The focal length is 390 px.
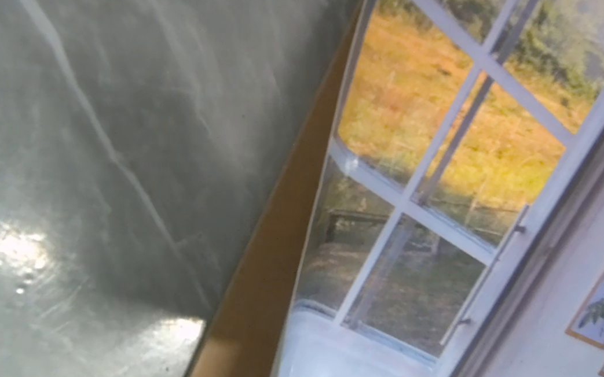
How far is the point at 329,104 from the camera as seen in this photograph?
0.331 ft

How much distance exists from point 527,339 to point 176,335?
0.408 feet

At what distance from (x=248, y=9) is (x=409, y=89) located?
0.04 metres

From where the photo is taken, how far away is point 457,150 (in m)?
0.11

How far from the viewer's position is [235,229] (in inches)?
4.08

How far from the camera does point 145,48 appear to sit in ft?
0.28

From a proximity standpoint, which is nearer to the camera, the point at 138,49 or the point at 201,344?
the point at 138,49

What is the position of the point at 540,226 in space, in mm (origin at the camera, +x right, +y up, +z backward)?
(77, -12, -129)

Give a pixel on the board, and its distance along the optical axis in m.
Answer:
[266, 268], 0.109 m

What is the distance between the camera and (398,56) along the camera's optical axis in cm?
10.0

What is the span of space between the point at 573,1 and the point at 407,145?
5.4cm

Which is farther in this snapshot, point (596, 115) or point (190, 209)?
point (596, 115)

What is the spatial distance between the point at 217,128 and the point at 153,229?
0.094ft

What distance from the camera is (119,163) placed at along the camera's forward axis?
8.8cm

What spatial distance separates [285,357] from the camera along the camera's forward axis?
119mm

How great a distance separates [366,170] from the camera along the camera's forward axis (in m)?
0.11

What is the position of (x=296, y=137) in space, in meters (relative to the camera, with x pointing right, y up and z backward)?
(-0.002, 0.012, -0.102)

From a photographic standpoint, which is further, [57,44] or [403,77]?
[403,77]
